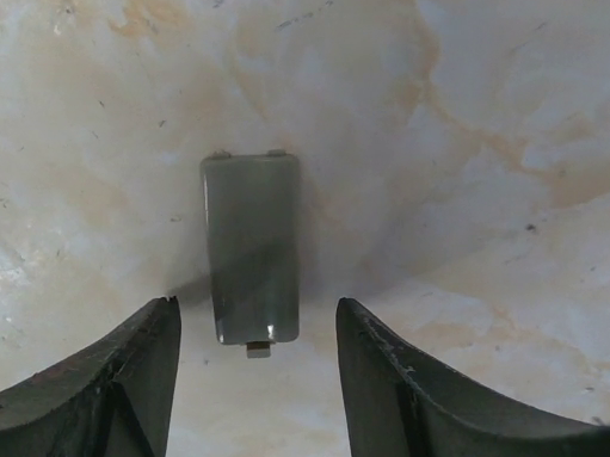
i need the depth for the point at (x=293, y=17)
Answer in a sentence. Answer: I'd say 10.9 centimeters.
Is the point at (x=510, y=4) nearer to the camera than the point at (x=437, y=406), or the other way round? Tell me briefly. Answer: The point at (x=437, y=406).
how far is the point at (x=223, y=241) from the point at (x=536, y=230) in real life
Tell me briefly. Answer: About 8.5 centimeters apart.
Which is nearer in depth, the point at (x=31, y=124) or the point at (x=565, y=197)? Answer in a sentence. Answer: The point at (x=31, y=124) is closer.
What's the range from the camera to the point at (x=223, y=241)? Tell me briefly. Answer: Depth: 13.6 centimeters.
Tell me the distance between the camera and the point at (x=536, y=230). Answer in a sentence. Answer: It's 14.5 centimeters away.
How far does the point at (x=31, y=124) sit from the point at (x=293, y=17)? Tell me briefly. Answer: Looks like 6.6 centimeters.
